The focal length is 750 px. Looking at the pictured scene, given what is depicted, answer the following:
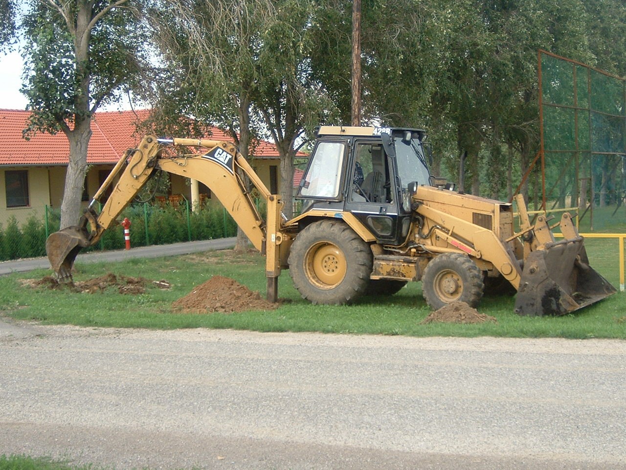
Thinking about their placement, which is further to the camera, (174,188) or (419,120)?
(174,188)

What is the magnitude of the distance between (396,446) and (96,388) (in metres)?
3.31

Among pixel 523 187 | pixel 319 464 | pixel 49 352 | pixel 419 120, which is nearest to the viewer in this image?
pixel 319 464

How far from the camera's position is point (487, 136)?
30.7 metres

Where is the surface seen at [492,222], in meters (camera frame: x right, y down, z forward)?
(2.82, -0.20, 11.85)

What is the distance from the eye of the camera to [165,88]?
1847 cm

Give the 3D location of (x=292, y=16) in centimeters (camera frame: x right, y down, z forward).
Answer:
(-47, -505, 1745)

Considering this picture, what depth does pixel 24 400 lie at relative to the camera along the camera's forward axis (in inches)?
282

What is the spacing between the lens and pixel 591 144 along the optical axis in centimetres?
2728

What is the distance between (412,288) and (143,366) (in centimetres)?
813

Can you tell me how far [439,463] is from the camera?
537 centimetres

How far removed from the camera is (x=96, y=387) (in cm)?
754

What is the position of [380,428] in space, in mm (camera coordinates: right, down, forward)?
(551, 1570, 6121)

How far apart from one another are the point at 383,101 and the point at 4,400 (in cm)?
1575

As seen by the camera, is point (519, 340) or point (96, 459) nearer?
point (96, 459)

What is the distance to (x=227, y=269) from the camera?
65.8ft

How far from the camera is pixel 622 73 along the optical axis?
127 ft

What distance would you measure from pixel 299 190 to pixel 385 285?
2.55m

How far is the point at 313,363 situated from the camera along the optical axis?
834 cm

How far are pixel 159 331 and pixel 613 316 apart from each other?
257 inches

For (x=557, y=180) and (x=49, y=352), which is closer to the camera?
(x=49, y=352)

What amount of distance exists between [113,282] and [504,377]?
9.90 metres

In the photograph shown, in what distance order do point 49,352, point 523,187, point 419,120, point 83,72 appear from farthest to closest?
point 523,187 > point 419,120 > point 83,72 > point 49,352
